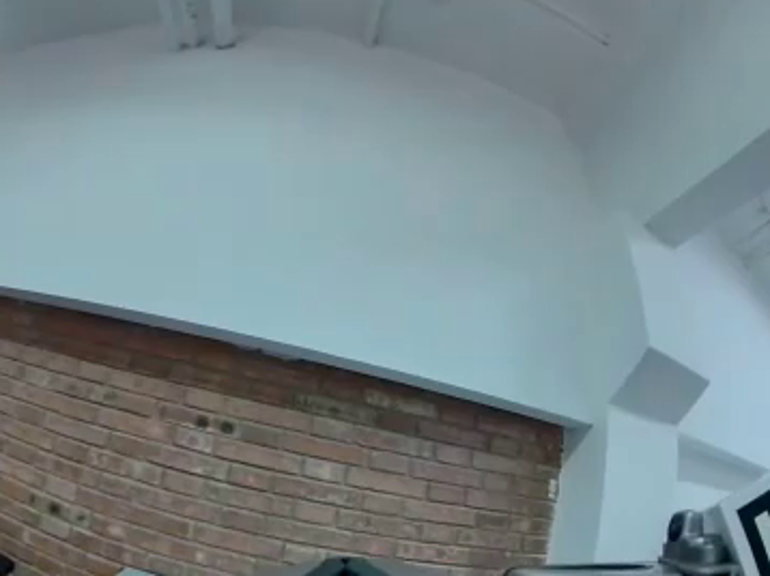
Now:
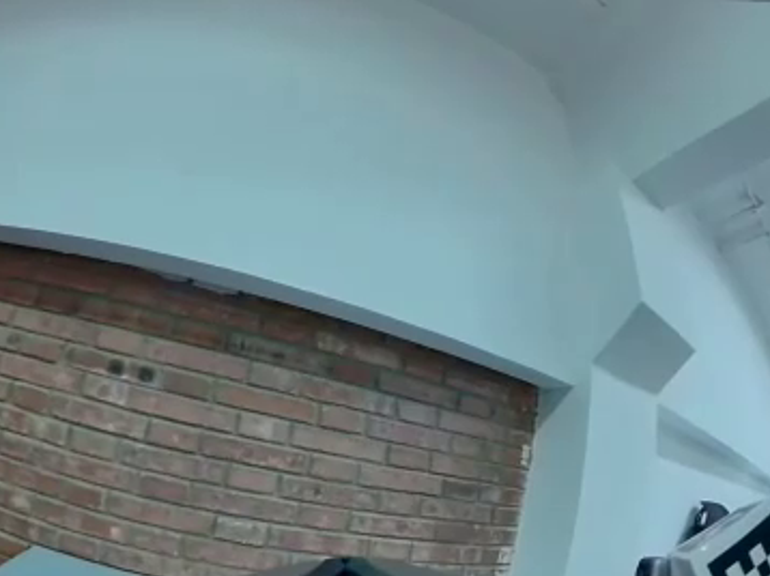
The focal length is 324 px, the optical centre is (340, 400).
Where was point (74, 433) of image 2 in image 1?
[166, 475]
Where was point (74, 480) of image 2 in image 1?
[166, 513]
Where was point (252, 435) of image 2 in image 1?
[314, 476]
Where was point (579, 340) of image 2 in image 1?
[595, 383]
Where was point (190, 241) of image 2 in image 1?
[263, 323]
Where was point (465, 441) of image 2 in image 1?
[496, 478]
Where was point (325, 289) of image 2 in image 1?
[373, 358]
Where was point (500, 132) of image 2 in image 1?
[518, 192]
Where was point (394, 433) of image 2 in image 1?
[433, 472]
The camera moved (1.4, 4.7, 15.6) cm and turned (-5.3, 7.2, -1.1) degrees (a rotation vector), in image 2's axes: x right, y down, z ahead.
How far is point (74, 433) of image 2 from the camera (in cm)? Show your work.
In image 1: (166, 475)
Lens distortion: too large to triangulate
Depth ≈ 58.9 cm
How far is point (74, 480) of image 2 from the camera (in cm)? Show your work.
In image 1: (166, 513)
Lens distortion: too large to triangulate
Depth ≈ 58.0 cm
